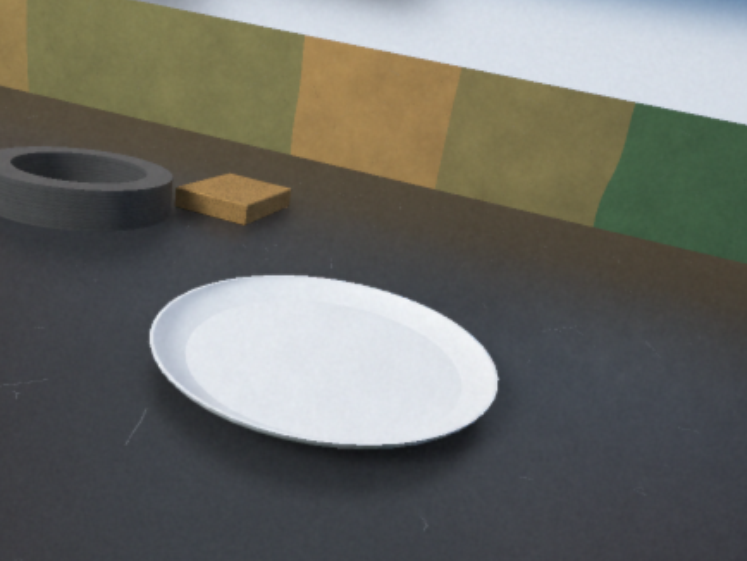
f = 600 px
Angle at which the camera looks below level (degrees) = 20 degrees
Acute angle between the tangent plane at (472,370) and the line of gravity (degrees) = 64 degrees
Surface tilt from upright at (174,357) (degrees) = 66 degrees
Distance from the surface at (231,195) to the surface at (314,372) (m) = 0.22 metres
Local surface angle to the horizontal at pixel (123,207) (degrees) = 90 degrees
